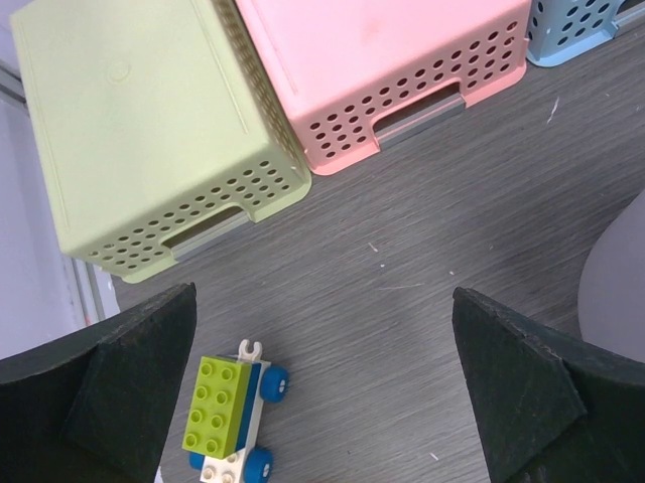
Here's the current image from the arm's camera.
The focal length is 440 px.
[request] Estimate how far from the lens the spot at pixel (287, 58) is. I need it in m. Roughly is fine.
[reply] 0.33
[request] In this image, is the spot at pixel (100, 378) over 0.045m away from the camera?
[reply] Yes
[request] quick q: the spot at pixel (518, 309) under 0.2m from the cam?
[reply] No
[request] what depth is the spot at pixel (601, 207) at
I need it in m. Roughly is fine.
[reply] 0.33
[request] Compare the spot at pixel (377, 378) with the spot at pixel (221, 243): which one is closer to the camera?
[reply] spot at pixel (377, 378)
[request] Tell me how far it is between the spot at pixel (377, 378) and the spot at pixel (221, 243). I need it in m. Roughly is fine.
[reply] 0.18
